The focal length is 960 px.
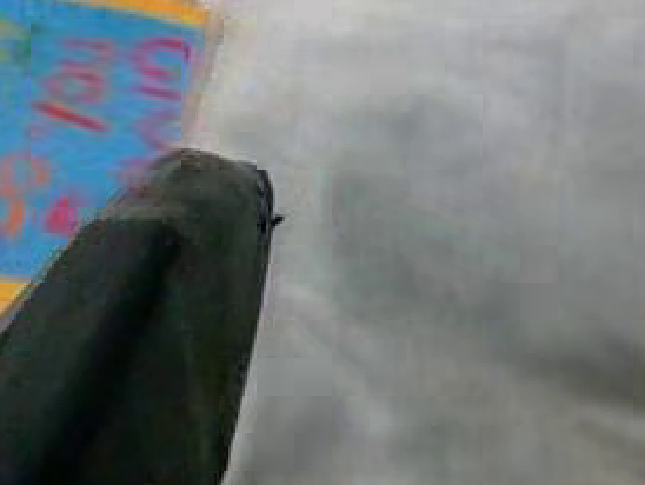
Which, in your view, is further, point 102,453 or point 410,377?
point 410,377

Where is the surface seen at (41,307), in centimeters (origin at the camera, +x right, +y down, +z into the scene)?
(-1.9, 0.4, 7.2)

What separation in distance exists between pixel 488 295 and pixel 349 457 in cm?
6.5

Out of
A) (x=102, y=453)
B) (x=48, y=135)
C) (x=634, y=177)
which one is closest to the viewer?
(x=102, y=453)

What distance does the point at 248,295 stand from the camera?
9.9 cm

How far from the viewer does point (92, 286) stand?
7.2cm

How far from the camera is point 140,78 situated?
1.263 feet

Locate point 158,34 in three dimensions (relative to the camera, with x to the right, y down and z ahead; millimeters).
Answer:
(-66, -86, 400)

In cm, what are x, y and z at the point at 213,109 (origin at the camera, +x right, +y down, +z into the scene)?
(-3.0, -3.8, 27.2)

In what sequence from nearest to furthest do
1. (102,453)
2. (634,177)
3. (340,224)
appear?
(102,453), (634,177), (340,224)

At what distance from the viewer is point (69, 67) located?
15.22 inches

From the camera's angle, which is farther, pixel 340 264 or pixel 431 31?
pixel 340 264

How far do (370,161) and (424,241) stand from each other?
26 mm

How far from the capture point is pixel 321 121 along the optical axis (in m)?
0.255

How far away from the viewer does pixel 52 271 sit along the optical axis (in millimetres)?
75

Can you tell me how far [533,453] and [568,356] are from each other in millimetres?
36

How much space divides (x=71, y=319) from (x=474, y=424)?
8.85 inches

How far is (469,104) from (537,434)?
10.1 centimetres

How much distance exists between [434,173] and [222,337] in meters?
0.165

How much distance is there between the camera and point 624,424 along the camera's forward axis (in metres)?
0.269

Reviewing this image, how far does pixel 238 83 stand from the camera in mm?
265

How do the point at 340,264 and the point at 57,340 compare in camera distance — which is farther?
the point at 340,264

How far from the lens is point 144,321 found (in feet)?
0.235
